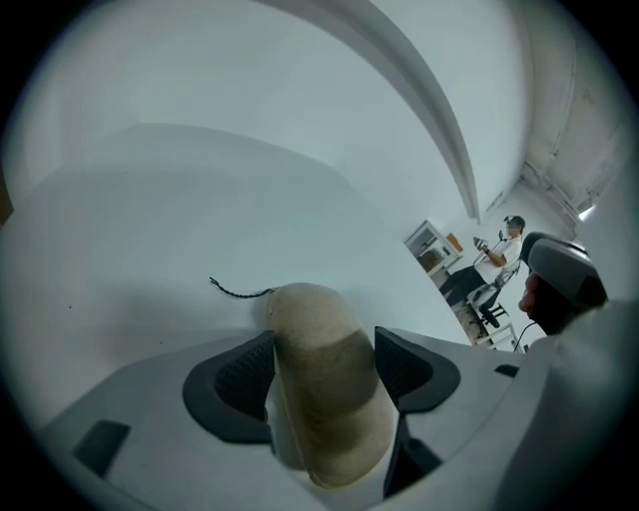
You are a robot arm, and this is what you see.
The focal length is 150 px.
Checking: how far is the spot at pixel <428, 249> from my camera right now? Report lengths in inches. 98.0 inches
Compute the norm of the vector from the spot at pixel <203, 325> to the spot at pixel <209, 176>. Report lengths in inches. 12.2 inches
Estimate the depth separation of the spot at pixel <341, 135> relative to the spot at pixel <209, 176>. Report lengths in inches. 17.6 inches
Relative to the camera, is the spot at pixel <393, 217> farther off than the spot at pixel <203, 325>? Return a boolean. True
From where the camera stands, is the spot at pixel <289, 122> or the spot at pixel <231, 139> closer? The spot at pixel <231, 139>
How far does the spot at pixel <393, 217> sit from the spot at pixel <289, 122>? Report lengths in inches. 51.6 inches
